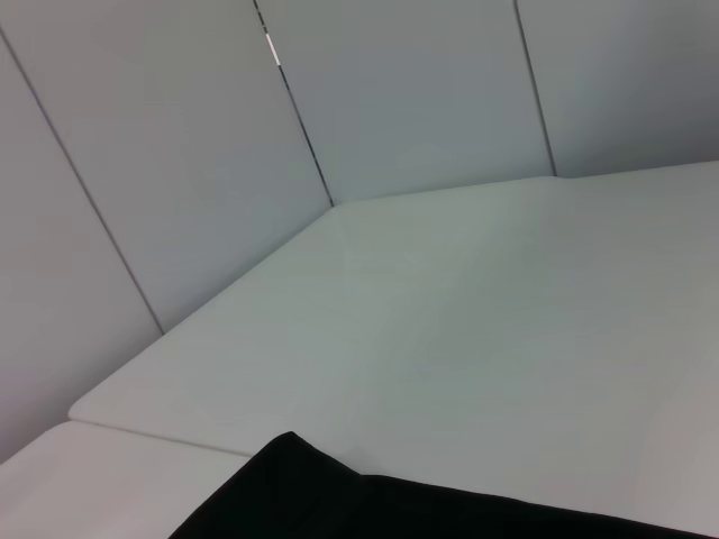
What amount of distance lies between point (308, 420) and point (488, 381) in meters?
0.167

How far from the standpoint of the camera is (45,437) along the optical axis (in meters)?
0.786

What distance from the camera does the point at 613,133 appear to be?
2.904 feet

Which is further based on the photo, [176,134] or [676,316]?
[176,134]

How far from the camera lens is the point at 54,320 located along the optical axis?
86.3 cm

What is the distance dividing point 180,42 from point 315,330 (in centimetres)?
48.1

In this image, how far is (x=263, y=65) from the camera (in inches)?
42.70

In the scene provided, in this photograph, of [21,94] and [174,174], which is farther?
[174,174]

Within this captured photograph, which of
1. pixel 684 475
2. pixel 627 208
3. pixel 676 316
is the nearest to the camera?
pixel 684 475

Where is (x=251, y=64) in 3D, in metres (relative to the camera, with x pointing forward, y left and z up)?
(1.065, 0.179, 0.323)

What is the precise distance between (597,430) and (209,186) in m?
0.711

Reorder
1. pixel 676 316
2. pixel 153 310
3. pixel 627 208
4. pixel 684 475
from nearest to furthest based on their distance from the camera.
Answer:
pixel 684 475
pixel 676 316
pixel 627 208
pixel 153 310

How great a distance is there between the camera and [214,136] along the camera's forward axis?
102.0 centimetres

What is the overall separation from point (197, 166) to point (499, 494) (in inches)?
27.93

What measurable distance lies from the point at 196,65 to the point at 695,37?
2.148 feet

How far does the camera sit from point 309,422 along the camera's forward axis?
0.614 meters

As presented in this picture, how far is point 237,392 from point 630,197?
0.505 meters

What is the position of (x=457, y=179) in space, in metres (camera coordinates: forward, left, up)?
(1.051, -0.142, 0.144)

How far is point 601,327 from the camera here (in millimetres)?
588

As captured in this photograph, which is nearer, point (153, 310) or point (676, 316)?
point (676, 316)

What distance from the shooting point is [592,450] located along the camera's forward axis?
0.461 m

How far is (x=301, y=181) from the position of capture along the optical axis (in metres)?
1.158

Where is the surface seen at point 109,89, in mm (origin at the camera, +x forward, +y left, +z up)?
(896, 334, 239)
